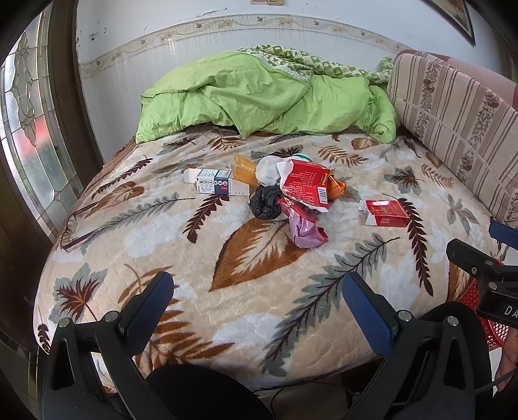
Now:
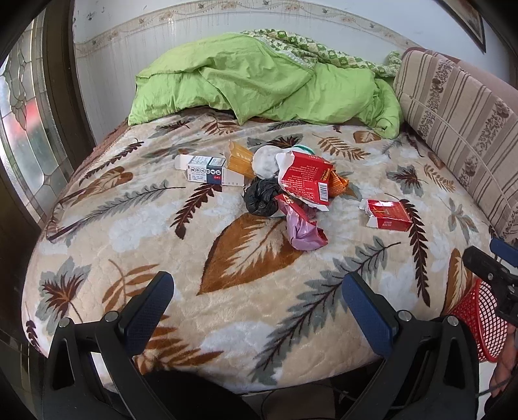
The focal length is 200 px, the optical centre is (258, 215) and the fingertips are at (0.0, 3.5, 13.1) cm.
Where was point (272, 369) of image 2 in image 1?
[281, 359]
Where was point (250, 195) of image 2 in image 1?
[255, 201]
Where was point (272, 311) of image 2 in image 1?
[279, 304]
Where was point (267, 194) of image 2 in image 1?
[271, 198]
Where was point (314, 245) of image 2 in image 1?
[315, 242]
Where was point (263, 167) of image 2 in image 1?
[266, 175]
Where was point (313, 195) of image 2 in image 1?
[313, 198]
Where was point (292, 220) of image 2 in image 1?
[294, 220]
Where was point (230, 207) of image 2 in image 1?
[238, 214]
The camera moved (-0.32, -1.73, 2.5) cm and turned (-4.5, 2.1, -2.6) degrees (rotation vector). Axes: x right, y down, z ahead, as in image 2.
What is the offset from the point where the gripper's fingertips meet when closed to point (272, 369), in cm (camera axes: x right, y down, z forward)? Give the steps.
Match in image 1: (281, 359)
Lens distortion: too large to triangulate
Depth ≈ 16.3 cm
Right of the camera ≈ 1.5 cm
Down from the camera ≈ 16.2 cm
Offset = (right, down, depth) - fingertips = (1.5, 16.2, 16.3) - (0.0, 3.5, 13.1) = (1.5, 12.7, 3.2) cm
Between the fingers? no
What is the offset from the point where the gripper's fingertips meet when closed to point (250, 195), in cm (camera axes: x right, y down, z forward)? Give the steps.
Match in image 1: (255, 201)
Lens distortion: small
Corrected for the turn = (255, 201) rotated by (4.5, -2.1, 2.6) degrees = (249, 185)
Shift in y = 185 - 195 = -10 px
Pixels from centre = 185 - 215 = -30 px
Depth = (focal length * move down - pixels from centre * move ahead) / shift = (200 * (-1.73) - (-30) * 2.5) / (-10) = (-346 - (-75)) / (-10) = -271 / (-10) = 27.1 cm
Right of the camera = (x - centre x) * depth / focal length = (250 - 258) * 27.1 / 200 = -1.1 cm
Down from the camera = (y - centre y) * depth / focal length = (195 - 215) * 27.1 / 200 = -2.7 cm
Offset = (right, down, depth) - fingertips = (-1.1, -2.7, 27.1) - (0.0, 3.5, 13.1) = (-1.1, -6.2, 14.0) cm
Between the fingers? no
